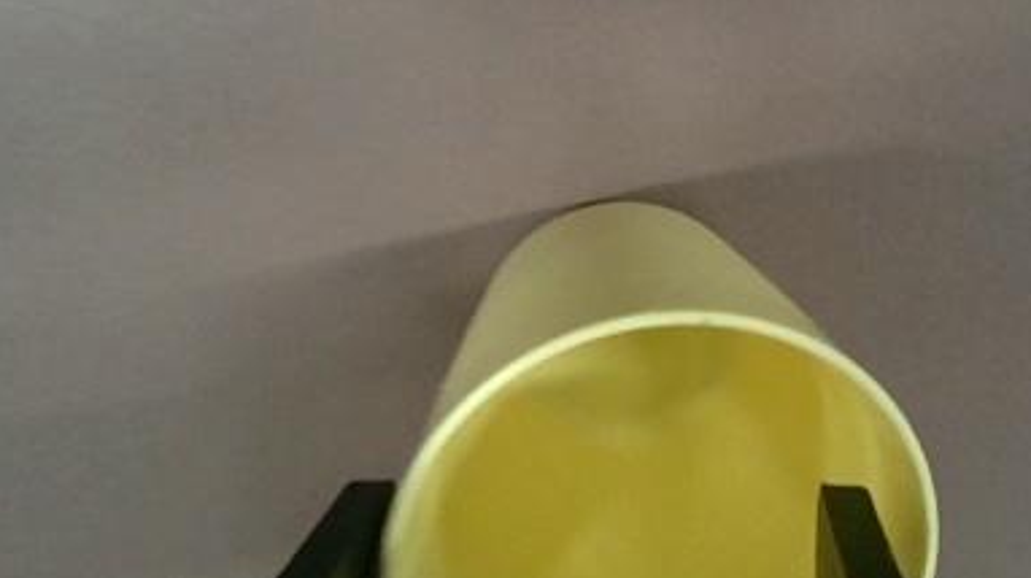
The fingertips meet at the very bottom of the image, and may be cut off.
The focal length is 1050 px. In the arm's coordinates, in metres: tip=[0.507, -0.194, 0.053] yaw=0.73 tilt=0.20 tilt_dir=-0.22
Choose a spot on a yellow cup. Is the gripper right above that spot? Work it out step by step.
Yellow cup: pixel (603, 528)
Where the gripper would land: (589, 417)
Gap right in the picture: about 0.001 m
Gap up in the picture: about -0.009 m
Picture right, in the arm's axes = (cos(yaw), sin(yaw)) = (cos(0.73), sin(0.73)) = (0.745, 0.667)
Picture up, in the arm's axes = (-sin(yaw), cos(yaw)) = (-0.667, 0.745)
Move = gap right * picture right + gap up * picture up = 0.001 * (0.745, 0.667) + (-0.009) * (-0.667, 0.745) = (0.007, -0.006) m
Target = tip + move = (0.507, -0.194) + (0.007, -0.006) = (0.514, -0.200) m
Distance to move = sqrt(0.007^2 + (-0.006)^2) = 0.009 m
Lined up (within 0.02 m)? 0.009 < 0.02, so yes
